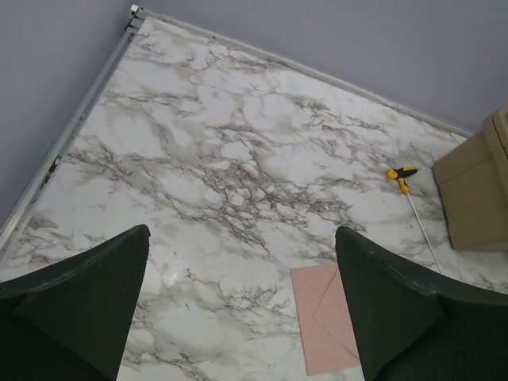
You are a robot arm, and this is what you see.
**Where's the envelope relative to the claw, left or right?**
Right, I think.

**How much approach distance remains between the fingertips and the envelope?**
It's 4.4 centimeters.

